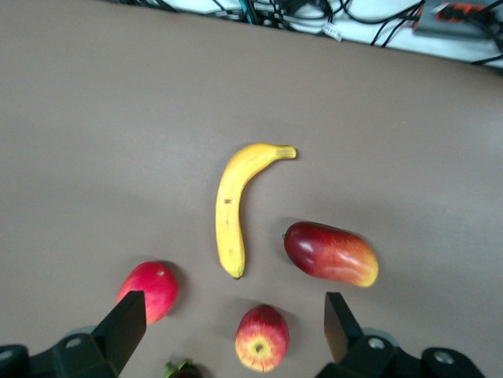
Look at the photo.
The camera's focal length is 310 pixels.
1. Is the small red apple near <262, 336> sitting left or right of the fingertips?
right
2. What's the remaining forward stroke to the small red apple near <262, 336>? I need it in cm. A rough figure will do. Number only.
19
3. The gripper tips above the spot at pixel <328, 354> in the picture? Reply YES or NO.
YES
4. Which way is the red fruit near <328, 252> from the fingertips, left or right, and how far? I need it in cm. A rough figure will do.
10 right
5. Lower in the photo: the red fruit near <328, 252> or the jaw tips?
the jaw tips
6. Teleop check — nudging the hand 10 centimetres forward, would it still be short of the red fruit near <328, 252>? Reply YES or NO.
YES
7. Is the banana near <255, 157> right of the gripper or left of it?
right
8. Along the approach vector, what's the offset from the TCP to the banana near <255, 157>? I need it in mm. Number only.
239
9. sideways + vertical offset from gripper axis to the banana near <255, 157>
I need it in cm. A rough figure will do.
1 right; 9 up
